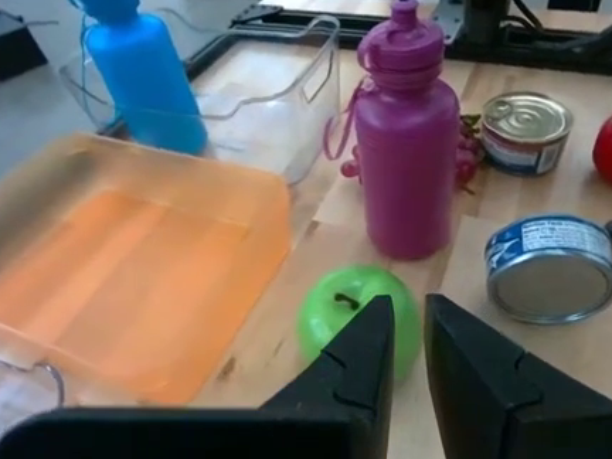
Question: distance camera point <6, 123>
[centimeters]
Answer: 245.0cm.

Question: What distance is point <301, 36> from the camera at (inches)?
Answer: 26.5in.

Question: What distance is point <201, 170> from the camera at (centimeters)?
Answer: 41.7cm.

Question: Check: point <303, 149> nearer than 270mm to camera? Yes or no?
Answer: No.

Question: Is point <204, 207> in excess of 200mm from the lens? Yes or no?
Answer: Yes.

